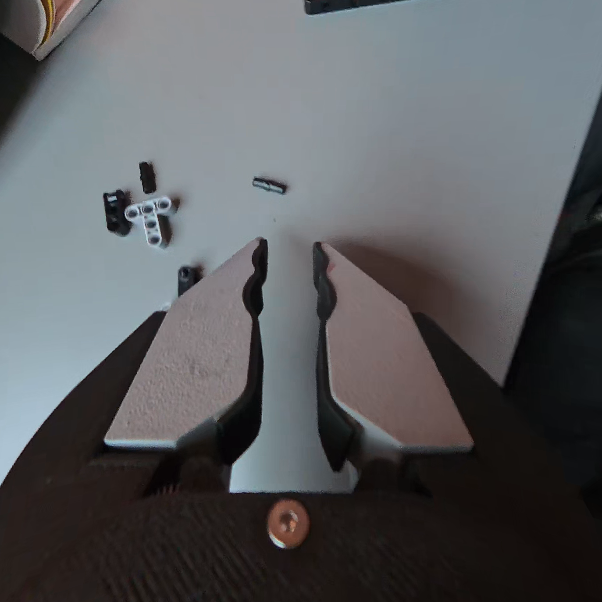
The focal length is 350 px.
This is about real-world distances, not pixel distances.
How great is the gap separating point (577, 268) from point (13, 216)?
30.8cm

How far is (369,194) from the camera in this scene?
172mm

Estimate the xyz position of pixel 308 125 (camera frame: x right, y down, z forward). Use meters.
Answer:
(0.004, -0.092, 0.176)

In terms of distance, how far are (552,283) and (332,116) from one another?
0.162 metres

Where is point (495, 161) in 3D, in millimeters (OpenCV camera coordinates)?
(95, -70, 171)

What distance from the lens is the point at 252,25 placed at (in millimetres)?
182

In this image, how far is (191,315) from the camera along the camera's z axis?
9.3cm

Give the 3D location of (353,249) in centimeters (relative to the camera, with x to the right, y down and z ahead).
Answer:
(2.5, -2.7, 17.0)

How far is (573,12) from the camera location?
177 millimetres

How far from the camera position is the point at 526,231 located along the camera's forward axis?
0.167 metres

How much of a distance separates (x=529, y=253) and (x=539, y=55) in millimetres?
105

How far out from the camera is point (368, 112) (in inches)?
6.91

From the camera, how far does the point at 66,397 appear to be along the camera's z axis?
0.237 ft

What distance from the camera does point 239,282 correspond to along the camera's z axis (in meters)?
0.106

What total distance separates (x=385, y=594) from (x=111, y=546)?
36 mm

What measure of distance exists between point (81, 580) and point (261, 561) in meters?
0.023

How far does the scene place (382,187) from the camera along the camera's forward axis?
6.76 inches

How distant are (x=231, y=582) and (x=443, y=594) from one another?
0.026 meters
